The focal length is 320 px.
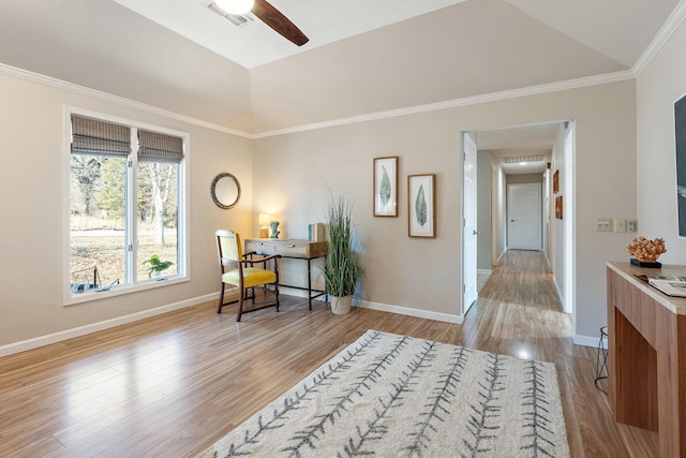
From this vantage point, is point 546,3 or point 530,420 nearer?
point 530,420

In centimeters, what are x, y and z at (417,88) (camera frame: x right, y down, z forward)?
(81, -153, 347)

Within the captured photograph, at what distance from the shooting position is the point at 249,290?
4945 millimetres

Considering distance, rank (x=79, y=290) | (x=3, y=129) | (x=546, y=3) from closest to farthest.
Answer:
(x=546, y=3), (x=3, y=129), (x=79, y=290)

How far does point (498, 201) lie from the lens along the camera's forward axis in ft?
27.4

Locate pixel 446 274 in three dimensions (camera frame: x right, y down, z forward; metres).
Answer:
(1.19, 0.52, 3.66)

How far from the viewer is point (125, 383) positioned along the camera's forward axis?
2295 millimetres

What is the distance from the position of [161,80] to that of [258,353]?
3.02 m

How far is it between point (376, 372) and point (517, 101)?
2.95m

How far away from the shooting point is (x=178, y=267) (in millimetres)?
4219

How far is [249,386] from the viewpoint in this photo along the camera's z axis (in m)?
2.26

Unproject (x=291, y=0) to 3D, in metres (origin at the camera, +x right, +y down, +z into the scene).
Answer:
(-0.41, -1.79, 2.50)

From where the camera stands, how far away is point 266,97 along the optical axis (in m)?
4.15

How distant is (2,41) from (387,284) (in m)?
4.20

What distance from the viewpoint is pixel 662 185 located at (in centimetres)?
223

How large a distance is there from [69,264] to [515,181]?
37.5 ft

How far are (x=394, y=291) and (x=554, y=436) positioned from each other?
7.74 feet

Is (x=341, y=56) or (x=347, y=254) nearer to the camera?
(x=341, y=56)

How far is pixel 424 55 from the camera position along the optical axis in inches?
120

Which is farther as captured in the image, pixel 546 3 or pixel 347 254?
pixel 347 254

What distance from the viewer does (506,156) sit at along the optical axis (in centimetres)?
729

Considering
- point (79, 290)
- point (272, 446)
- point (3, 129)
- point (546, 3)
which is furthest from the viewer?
point (79, 290)

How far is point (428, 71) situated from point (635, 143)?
194 centimetres
